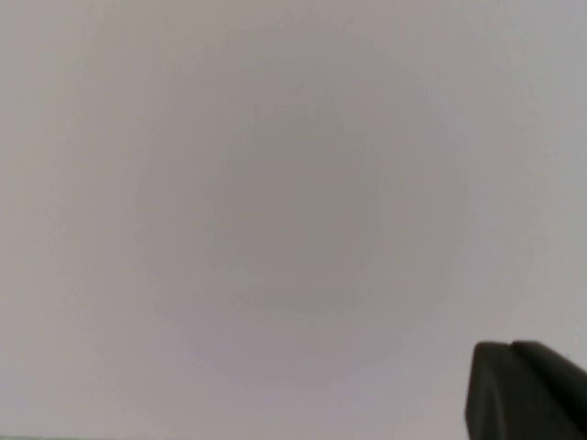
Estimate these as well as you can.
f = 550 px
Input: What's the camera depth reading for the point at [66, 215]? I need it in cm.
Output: 59.2
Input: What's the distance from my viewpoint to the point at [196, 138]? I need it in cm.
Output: 55.3
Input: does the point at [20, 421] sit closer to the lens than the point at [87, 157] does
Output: no
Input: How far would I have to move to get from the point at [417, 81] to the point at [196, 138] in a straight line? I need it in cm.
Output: 21.9
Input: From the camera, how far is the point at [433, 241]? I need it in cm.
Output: 56.3
